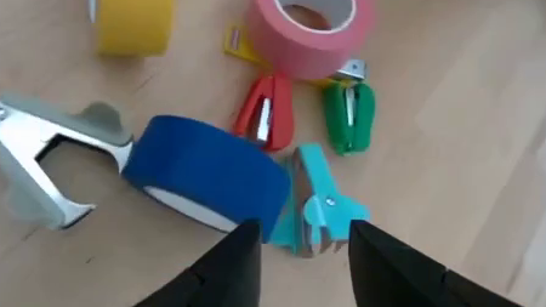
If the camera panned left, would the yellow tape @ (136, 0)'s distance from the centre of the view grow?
No.
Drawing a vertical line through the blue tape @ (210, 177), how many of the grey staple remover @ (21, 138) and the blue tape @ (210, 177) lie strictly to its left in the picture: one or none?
One.
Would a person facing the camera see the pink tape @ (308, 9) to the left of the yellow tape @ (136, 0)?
Yes.
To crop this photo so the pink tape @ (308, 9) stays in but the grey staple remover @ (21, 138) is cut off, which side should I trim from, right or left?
Left.
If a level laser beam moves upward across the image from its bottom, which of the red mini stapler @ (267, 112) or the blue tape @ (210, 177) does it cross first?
The blue tape.
